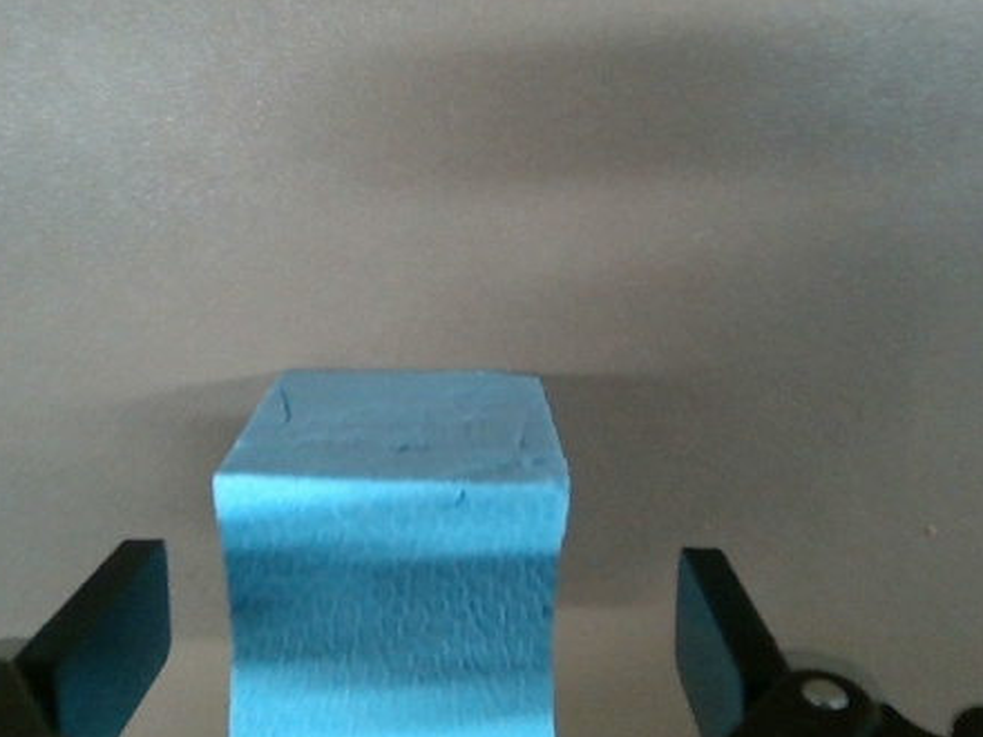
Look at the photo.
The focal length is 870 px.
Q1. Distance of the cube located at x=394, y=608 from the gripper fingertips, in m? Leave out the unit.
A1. 0.030

